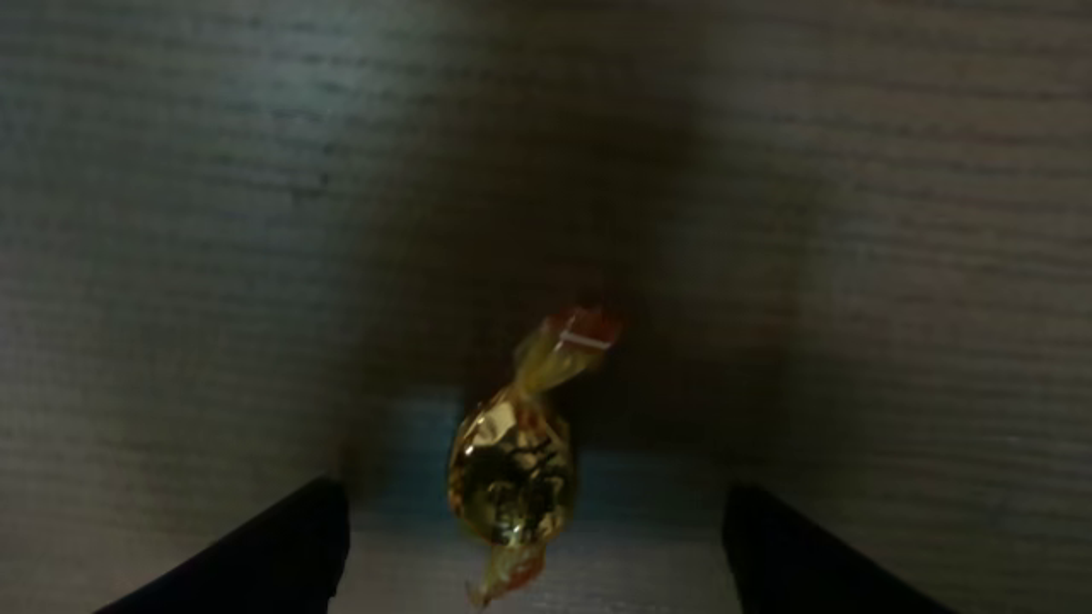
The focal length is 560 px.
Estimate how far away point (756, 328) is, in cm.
9.3
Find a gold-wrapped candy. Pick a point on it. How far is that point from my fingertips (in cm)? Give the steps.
Where the fingertips would meet: at (544, 484), depth ≈ 9.9 cm
Gold-wrapped candy: at (509, 468), depth ≈ 8.6 cm
Forward = object depth − fingertip depth = 8.6 − 9.9 = -1.3 cm
Right of the fingertips ≈ -0.6 cm
Down from the fingertips ≈ -0.6 cm
Straight-line distance = √(forward² + right² + down²) = √((-1.3)² + (-0.6)² + (-0.6)²) = 1.6 cm
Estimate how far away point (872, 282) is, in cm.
9.0
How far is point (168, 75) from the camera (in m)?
0.079
